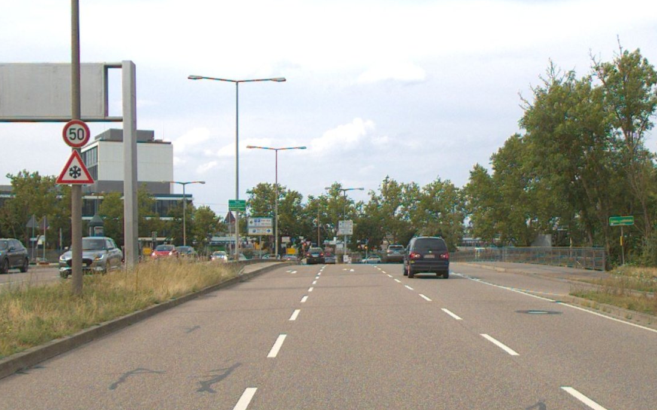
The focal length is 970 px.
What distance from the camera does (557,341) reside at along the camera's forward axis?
14882 mm

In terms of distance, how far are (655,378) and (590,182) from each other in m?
38.4

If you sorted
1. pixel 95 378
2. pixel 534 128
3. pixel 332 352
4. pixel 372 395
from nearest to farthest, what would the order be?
1. pixel 372 395
2. pixel 95 378
3. pixel 332 352
4. pixel 534 128

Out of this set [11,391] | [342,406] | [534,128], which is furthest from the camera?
[534,128]

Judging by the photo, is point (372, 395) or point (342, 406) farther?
point (372, 395)

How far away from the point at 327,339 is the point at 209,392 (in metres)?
5.52

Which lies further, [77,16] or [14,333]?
[77,16]

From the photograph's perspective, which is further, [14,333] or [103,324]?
[103,324]

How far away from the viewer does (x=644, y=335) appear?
15896mm

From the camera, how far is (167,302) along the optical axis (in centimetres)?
2373

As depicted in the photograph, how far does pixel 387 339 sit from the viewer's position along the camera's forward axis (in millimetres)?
15199

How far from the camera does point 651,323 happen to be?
59.6 ft

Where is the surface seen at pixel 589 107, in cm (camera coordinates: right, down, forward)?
(1180, -421, 4349)

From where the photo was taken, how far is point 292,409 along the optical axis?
350 inches

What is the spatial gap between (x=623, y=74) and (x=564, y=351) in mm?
36464

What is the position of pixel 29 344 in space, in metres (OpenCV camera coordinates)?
(-4.12, 1.84, 13.44)

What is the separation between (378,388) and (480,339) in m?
5.12

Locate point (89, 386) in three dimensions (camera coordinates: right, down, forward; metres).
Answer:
(-2.60, 1.89, 10.56)

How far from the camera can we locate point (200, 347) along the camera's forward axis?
1444cm

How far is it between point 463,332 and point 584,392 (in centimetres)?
652

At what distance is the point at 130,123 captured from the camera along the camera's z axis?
31.8 metres

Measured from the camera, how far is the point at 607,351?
44.3ft

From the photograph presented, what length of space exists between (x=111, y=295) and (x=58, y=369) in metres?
10.5
